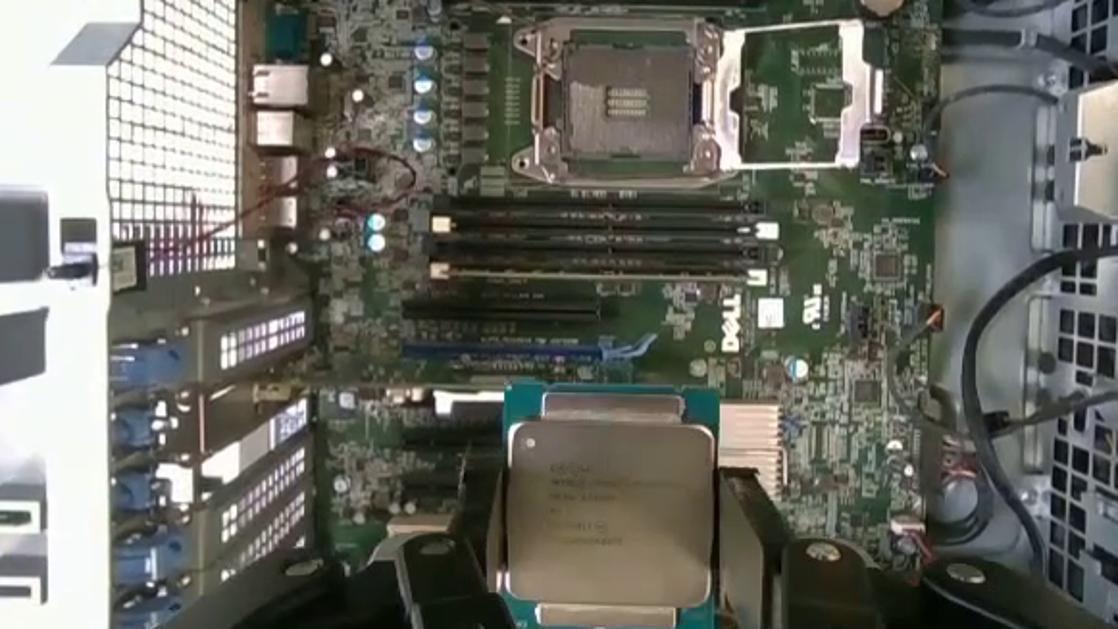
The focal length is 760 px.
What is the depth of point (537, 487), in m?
0.160
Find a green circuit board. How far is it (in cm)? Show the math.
Pixel: (791, 331)
Edge pixels: (310, 212), (931, 233)
Size in the image = √((931 − 310)² + (233 − 212)²) = 621 px
Real size ≈ 28.7 cm
Distance = focal length × real size / size in the image = 760 × 28.7 / 621 = 35.1 cm
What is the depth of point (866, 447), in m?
0.354
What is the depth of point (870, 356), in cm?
35.4
